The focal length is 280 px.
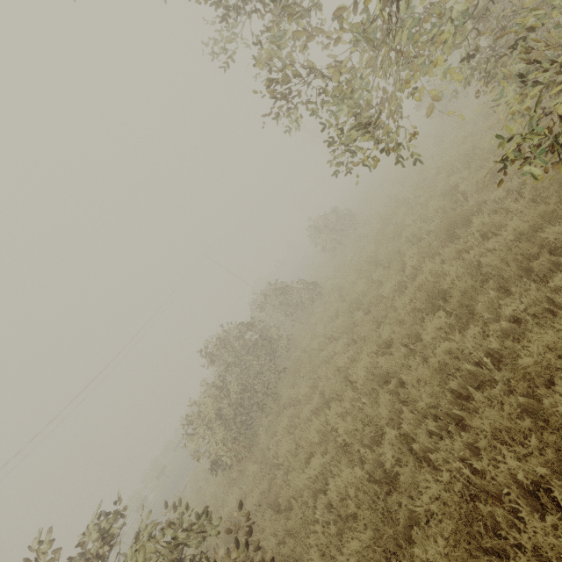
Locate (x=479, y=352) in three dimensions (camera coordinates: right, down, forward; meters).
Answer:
(2.67, 0.97, 3.79)

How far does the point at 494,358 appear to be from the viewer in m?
4.09

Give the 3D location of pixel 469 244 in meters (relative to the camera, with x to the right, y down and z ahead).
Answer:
(4.38, -0.85, 6.53)

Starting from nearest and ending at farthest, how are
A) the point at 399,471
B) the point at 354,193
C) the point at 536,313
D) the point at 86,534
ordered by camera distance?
1. the point at 536,313
2. the point at 399,471
3. the point at 86,534
4. the point at 354,193

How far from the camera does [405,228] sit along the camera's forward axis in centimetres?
884

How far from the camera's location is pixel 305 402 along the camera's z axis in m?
7.95

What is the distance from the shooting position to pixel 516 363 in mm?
3678

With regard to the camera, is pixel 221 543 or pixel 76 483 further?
pixel 76 483

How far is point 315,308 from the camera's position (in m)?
13.0

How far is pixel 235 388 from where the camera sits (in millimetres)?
10234

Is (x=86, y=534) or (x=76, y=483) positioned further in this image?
(x=76, y=483)

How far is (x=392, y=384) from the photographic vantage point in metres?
5.41

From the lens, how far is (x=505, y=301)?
14.1 ft

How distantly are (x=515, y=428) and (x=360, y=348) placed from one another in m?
4.51

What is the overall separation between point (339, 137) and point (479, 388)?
4183 mm

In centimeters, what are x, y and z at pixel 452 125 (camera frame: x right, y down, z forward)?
(792, -719, 1297)

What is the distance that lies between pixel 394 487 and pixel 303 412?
10.6ft

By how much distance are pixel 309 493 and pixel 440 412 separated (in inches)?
128

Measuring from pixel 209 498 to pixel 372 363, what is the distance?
7962 mm

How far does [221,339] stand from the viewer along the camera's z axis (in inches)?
518

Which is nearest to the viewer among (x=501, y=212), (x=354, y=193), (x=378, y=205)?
(x=501, y=212)

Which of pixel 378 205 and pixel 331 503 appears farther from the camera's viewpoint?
pixel 378 205
